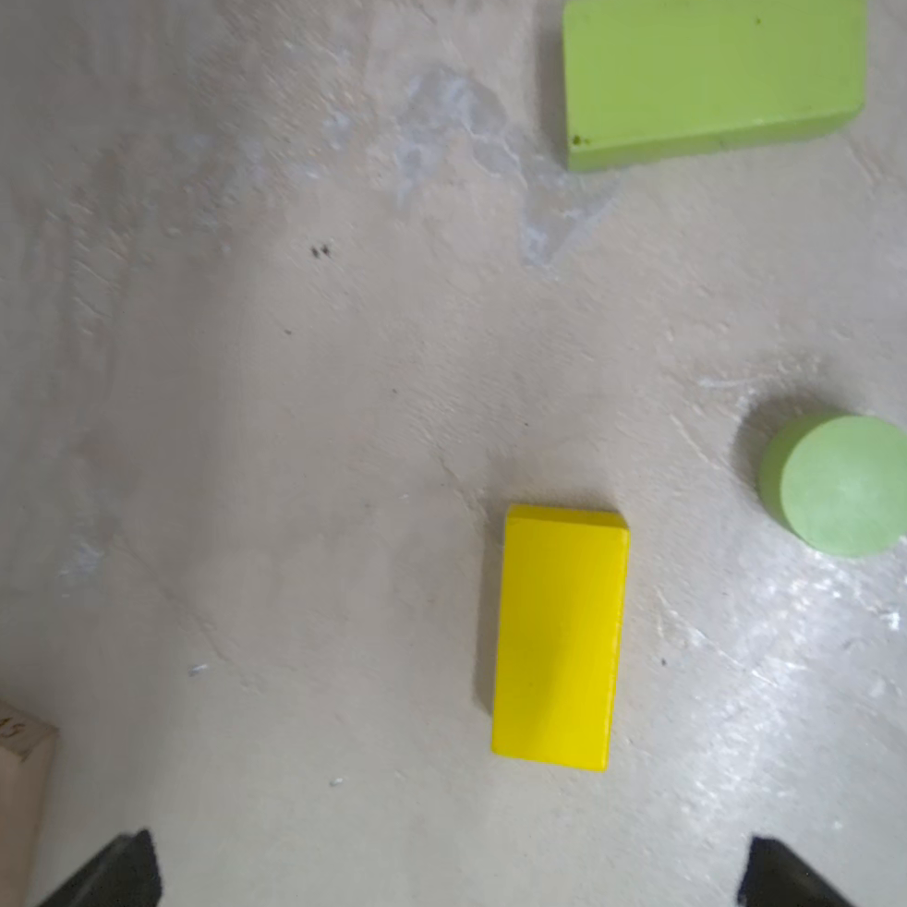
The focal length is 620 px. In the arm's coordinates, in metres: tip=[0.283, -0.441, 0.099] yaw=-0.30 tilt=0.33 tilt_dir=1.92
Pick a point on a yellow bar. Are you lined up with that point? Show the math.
Yellow bar: at (566, 552)
Spot straight below the gripper: (494, 623)
Offset right in the image ≈ 0.017 m
Offset up in the image ≈ 0.018 m
Image right, in the arm's axes = (cos(yaw), sin(yaw)) = (cos(-0.30), sin(-0.30)) = (0.955, -0.296)
Image up, in the arm's axes = (-sin(yaw), cos(yaw)) = (0.296, 0.955)
Move = offset right × image right + offset up × image up = 0.017 × (0.955, -0.296) + 0.018 × (0.296, 0.955) = (0.022, 0.012) m
New position = tip + move = (0.283, -0.441) + (0.022, 0.012) = (0.305, -0.429) m
Length of the move = √(0.022² + 0.012²) = 0.025 m
Lined up (within 0.02 m)? 0.025 ≥ 0.02, so no
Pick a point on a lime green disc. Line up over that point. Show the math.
Lime green disc: at (843, 467)
Spot straight below the gripper: (494, 623)
Offset right in the image ≈ 0.078 m
Offset up in the image ≈ 0.040 m
Image right, in the arm's axes = (cos(yaw), sin(yaw)) = (cos(-0.30), sin(-0.30)) = (0.955, -0.296)
Image up, in the arm's axes = (-sin(yaw), cos(yaw)) = (0.296, 0.955)
Move = offset right × image right + offset up × image up = 0.078 × (0.955, -0.296) + 0.040 × (0.296, 0.955) = (0.086, 0.015) m
New position = tip + move = (0.283, -0.441) + (0.086, 0.015) = (0.369, -0.426) m
Length of the move = √(0.086² + 0.015²) = 0.087 m
Lined up before moving (within 0.02 m)? 0.087 ≥ 0.02, so no
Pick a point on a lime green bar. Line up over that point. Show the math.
Lime green bar: at (719, 59)
Spot straight below the gripper: (494, 623)
Offset right in the image ≈ 0.046 m
Offset up in the image ≈ 0.120 m
Image right, in the arm's axes = (cos(yaw), sin(yaw)) = (cos(-0.30), sin(-0.30)) = (0.955, -0.296)
Image up, in the arm's axes = (-sin(yaw), cos(yaw)) = (0.296, 0.955)
Move = offset right × image right + offset up × image up = 0.046 × (0.955, -0.296) + 0.120 × (0.296, 0.955) = (0.079, 0.101) m
New position = tip + move = (0.283, -0.441) + (0.079, 0.101) = (0.362, -0.340) m
Length of the move = √(0.079² + 0.101²) = 0.128 m
Lined up before moving (within 0.02 m)? 0.128 ≥ 0.02, so no
